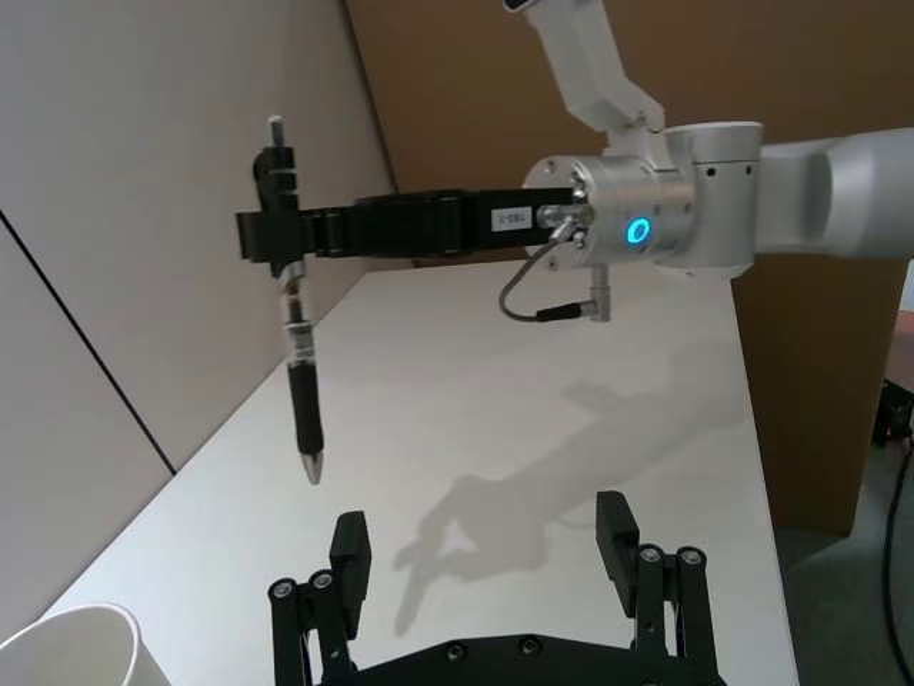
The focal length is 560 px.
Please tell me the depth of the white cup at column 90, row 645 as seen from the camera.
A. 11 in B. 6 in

A.

